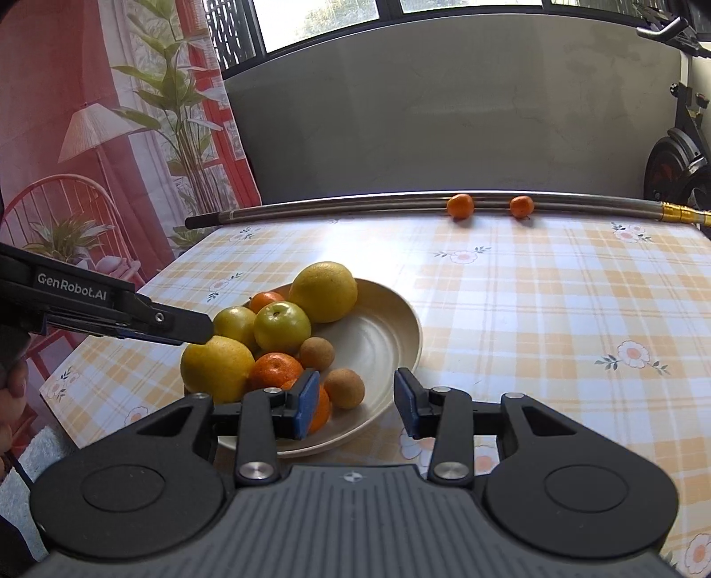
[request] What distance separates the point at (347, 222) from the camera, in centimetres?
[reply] Approximately 51.1 centimetres.
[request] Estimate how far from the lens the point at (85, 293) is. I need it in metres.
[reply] Approximately 0.104 metres.
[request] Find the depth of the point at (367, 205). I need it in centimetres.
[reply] Approximately 52.5 centimetres.
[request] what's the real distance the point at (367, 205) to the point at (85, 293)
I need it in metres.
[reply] Approximately 0.464 metres.
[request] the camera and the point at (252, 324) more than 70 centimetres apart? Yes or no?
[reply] No.
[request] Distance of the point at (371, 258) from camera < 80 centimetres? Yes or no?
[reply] Yes.
